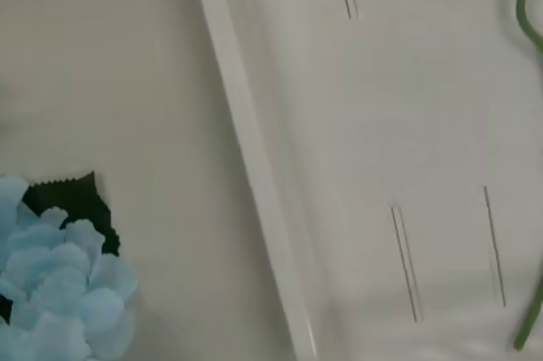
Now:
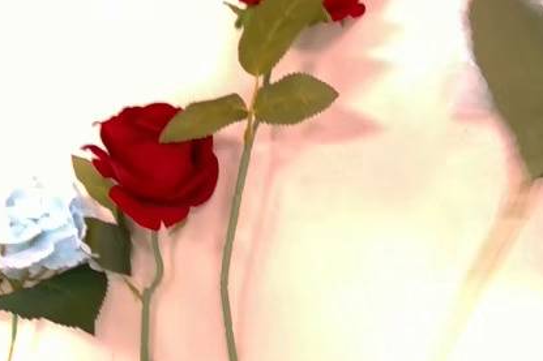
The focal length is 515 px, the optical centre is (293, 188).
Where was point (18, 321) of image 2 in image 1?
out of view
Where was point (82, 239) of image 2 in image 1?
out of view
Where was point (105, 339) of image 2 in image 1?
out of view
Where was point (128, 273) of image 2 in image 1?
out of view
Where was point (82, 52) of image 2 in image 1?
out of view
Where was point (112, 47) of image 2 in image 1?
out of view
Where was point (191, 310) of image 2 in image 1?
out of view
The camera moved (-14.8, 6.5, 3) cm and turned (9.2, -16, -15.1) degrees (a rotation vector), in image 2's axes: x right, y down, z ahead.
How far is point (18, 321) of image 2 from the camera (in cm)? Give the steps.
In image 1: out of view, so can't triangulate
Depth: about 46.4 cm
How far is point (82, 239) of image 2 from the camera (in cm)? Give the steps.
In image 1: out of view, so can't triangulate
Depth: about 39.5 cm
